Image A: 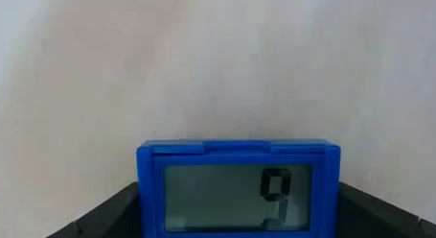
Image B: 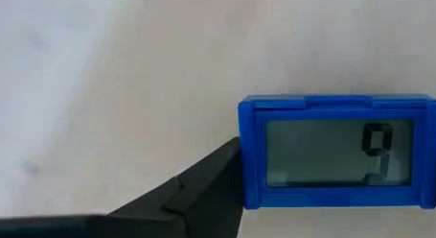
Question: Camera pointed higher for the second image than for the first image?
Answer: no

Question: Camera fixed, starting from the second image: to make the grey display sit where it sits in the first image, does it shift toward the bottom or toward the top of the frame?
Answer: toward the bottom

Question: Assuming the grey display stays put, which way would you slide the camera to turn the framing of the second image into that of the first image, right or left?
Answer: right

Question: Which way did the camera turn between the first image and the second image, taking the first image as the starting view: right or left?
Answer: left

